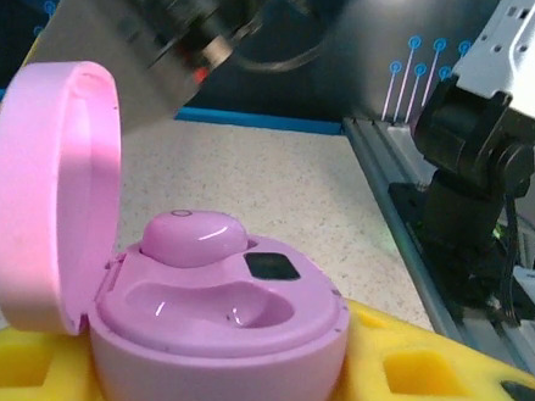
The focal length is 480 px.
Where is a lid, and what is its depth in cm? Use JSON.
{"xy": [54, 173], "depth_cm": 5.2}
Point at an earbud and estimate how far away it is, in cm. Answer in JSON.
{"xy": [183, 239], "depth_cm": 7.8}
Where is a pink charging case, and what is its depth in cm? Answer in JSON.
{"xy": [200, 324], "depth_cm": 6.0}
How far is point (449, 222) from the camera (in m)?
0.42
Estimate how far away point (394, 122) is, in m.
0.74
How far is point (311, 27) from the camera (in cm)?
68.6
